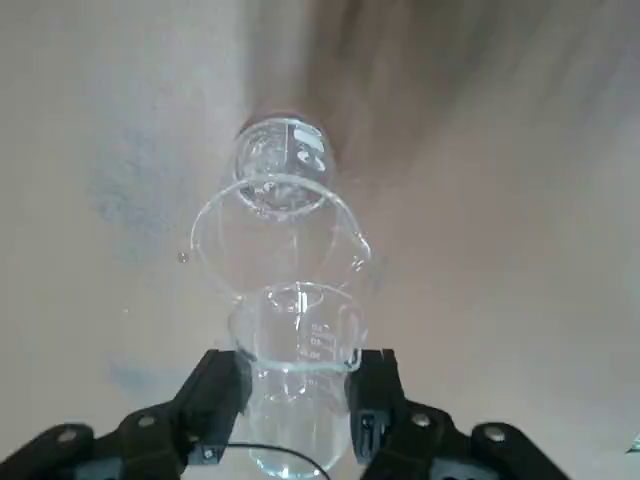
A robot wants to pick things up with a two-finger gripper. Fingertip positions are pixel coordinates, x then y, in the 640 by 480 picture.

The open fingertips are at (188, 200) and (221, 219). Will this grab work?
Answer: Yes

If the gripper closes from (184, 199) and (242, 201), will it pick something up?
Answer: No

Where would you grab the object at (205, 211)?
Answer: [[189, 197], [222, 218]]

